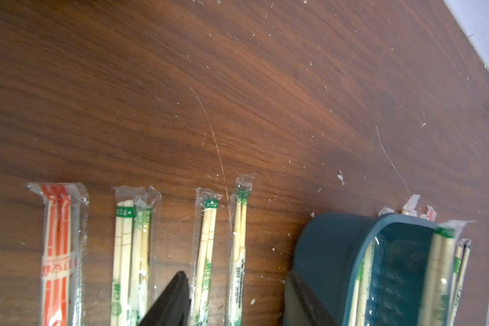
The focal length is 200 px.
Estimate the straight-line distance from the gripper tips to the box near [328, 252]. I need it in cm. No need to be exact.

9 centimetres

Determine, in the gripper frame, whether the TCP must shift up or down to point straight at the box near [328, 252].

down

